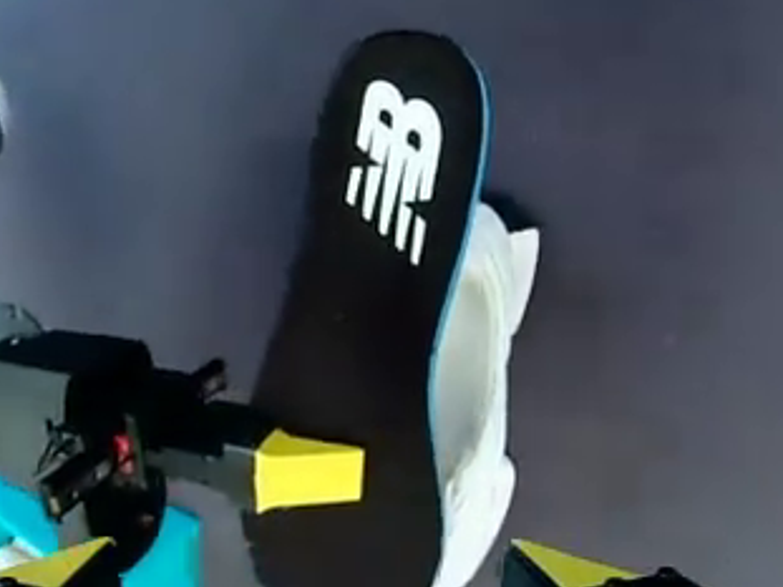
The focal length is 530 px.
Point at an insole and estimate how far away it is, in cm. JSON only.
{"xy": [401, 144], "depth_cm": 16.8}
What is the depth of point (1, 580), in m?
0.074
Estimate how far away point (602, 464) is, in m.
0.335
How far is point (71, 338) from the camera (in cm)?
24.9
